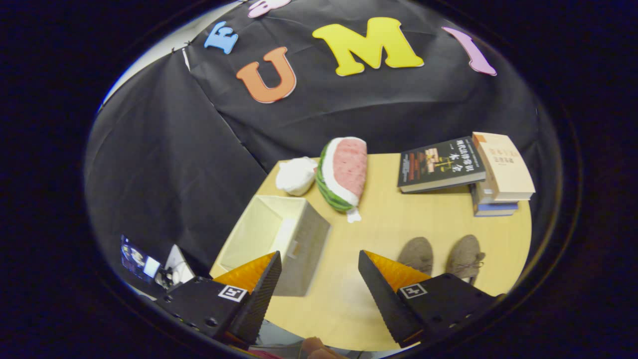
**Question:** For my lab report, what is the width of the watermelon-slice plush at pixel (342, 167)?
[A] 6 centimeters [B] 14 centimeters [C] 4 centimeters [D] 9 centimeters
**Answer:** [B] 14 centimeters

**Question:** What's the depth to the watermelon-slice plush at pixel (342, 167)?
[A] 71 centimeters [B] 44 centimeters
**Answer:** [B] 44 centimeters

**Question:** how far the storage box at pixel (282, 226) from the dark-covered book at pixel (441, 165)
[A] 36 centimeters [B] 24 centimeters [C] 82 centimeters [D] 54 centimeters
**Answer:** [D] 54 centimeters

